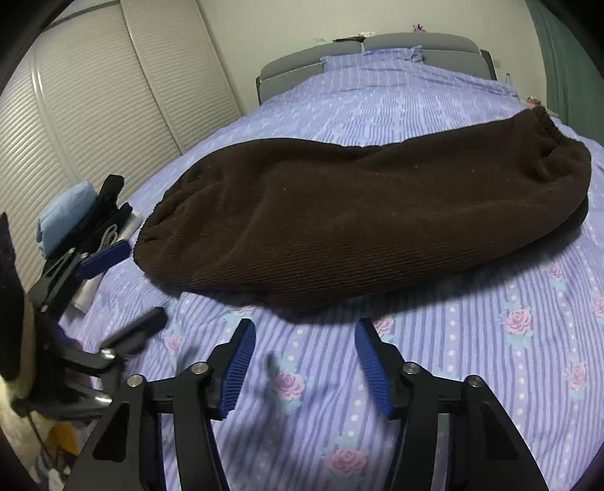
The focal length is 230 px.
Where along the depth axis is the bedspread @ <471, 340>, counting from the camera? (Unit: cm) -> 10.2
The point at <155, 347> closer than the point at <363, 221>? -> No
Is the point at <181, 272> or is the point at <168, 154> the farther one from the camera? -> point at <168, 154>
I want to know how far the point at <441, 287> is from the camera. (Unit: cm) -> 13.2
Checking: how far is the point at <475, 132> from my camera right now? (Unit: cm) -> 16.5
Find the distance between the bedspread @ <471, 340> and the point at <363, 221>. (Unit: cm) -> 9.7
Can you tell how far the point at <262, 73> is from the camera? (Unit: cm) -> 150.3
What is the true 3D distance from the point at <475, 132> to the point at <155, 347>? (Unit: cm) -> 37.3
